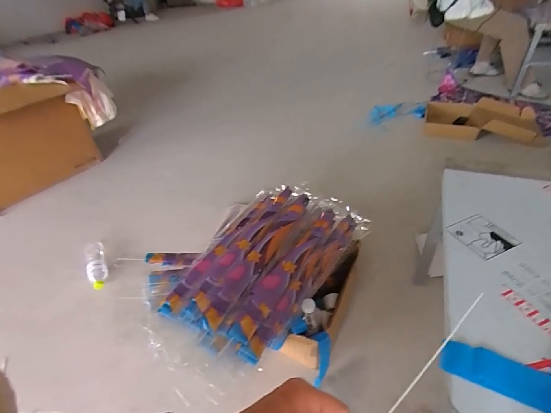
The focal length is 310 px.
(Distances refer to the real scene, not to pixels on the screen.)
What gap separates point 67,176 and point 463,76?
8.757ft

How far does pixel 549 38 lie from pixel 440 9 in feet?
2.465

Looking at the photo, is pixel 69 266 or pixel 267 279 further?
pixel 69 266

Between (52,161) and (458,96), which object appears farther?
(458,96)

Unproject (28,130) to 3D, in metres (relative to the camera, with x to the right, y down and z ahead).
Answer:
(-1.128, -0.346, 1.411)

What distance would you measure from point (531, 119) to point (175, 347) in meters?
2.115

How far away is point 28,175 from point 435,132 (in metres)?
2.160

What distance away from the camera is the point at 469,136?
64.83 inches

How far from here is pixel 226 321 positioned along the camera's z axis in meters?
0.653

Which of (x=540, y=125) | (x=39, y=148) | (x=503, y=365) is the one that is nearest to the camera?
(x=503, y=365)

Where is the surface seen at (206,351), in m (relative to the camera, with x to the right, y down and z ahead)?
(-0.141, 0.298, 0.634)

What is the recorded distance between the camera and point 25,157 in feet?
4.739

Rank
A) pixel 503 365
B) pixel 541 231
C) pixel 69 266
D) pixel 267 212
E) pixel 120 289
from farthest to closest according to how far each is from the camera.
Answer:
pixel 69 266 → pixel 267 212 → pixel 120 289 → pixel 541 231 → pixel 503 365

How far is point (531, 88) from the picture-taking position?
1.965 meters

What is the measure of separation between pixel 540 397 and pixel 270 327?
1.427 feet

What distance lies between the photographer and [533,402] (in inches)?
14.58

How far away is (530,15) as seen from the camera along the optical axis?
1937 millimetres

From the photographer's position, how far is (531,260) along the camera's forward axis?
1.727ft

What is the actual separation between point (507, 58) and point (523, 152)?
1.038 metres

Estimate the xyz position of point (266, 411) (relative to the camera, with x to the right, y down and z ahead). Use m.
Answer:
(-0.007, 0.165, 0.250)

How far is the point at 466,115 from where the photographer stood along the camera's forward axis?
1847 mm

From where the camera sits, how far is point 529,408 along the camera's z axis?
0.365 m
